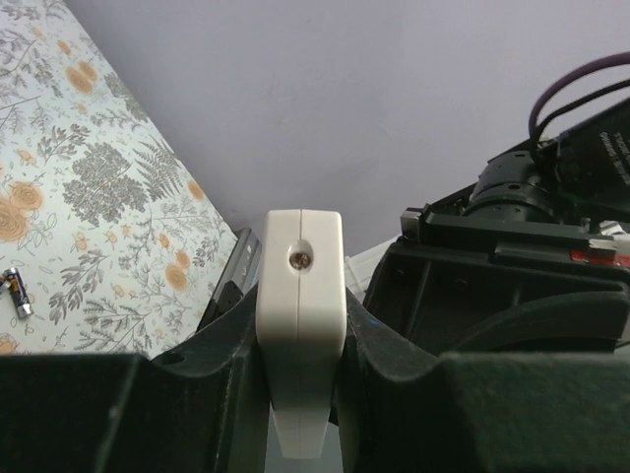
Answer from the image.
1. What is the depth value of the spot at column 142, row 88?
26.8 in.
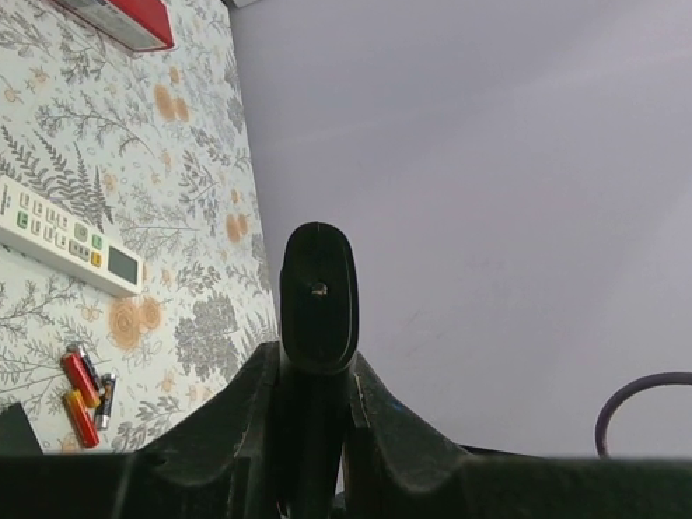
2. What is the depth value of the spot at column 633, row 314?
29.5 in.
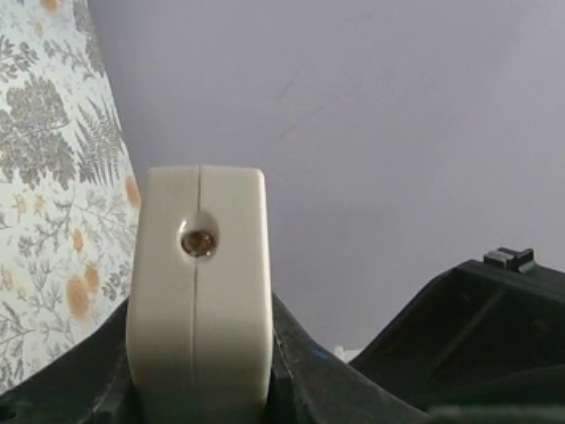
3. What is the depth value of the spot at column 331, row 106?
30.1 in.
